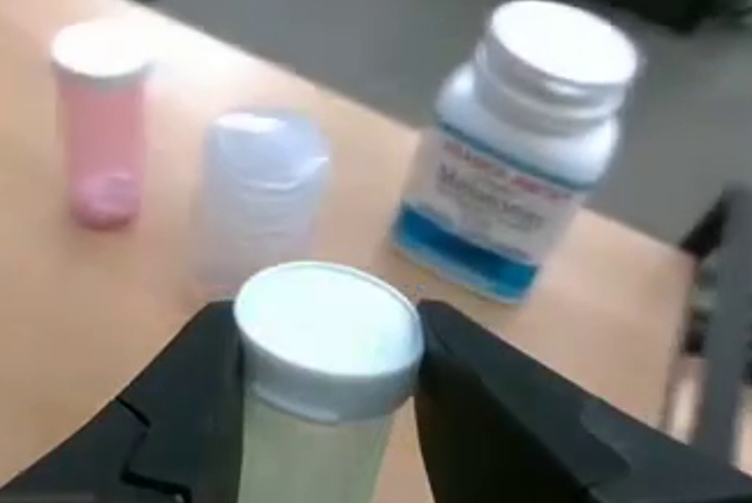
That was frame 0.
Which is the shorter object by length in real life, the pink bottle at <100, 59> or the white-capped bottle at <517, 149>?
the pink bottle
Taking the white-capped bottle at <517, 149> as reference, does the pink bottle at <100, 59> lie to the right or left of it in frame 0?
left
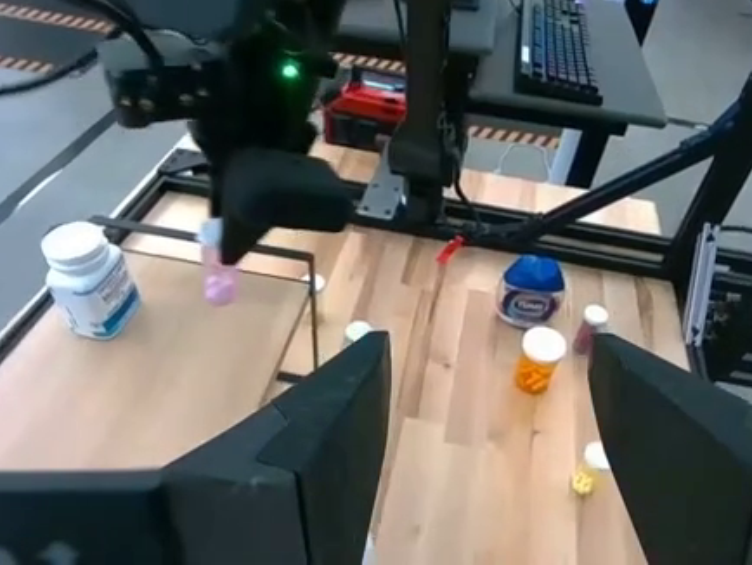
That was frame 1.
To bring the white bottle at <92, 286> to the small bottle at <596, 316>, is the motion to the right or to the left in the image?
right
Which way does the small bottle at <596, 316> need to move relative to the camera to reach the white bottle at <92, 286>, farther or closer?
closer
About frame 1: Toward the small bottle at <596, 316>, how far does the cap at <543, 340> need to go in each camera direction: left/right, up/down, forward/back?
right by 0.069 meters, up by 0.021 meters, forward by 0.045 meters
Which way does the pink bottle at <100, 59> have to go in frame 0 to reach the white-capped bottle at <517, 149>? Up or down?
down
